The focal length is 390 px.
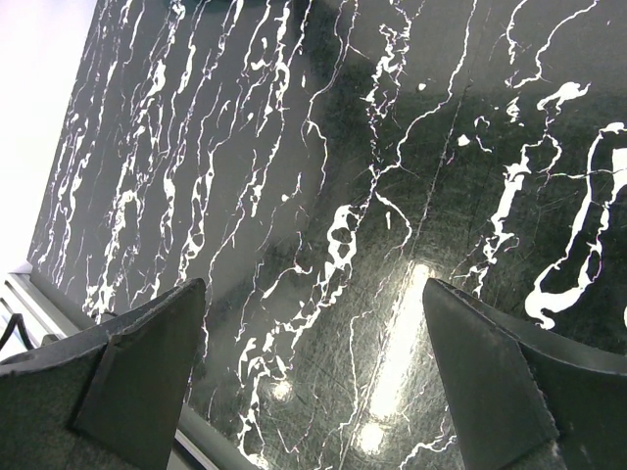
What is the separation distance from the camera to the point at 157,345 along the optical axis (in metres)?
0.106

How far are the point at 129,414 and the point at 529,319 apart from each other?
18.4 centimetres

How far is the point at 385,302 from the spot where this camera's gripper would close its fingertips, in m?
0.103

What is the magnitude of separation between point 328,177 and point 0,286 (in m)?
0.637

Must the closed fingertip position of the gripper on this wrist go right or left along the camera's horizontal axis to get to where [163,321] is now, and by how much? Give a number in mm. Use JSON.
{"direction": "left", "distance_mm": 42}

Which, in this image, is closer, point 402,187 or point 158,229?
point 402,187

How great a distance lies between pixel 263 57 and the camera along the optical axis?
0.338m

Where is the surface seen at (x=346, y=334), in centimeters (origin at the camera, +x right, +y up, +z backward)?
(1.9, -6.3, -25.2)

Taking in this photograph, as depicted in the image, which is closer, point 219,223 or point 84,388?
point 84,388

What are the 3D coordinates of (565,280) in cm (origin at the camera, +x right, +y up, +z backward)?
(12.2, -2.0, -18.7)

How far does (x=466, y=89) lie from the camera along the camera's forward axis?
22.9cm

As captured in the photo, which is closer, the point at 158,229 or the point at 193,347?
the point at 193,347

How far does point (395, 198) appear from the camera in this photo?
246mm

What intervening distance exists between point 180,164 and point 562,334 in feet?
1.143

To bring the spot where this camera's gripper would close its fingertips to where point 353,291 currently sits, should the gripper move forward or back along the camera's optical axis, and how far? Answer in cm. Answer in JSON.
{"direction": "forward", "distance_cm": 10.5}

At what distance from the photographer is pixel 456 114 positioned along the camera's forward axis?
23.1 centimetres

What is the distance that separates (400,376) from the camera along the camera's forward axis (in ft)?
0.748

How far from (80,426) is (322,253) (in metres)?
0.208

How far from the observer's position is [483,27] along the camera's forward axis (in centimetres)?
22.8

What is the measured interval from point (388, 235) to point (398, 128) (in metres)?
0.071

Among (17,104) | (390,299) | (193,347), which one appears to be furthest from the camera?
(17,104)

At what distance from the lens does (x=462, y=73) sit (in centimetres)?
23.2

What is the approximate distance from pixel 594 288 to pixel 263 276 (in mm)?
212

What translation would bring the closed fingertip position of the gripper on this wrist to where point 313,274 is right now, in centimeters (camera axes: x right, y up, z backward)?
(-0.1, -0.6, -12.5)

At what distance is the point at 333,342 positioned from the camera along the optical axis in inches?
10.12

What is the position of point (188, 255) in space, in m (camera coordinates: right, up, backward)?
(-0.121, -0.015, -0.359)

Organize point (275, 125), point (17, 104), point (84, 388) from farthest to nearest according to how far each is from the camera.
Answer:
point (17, 104) → point (275, 125) → point (84, 388)
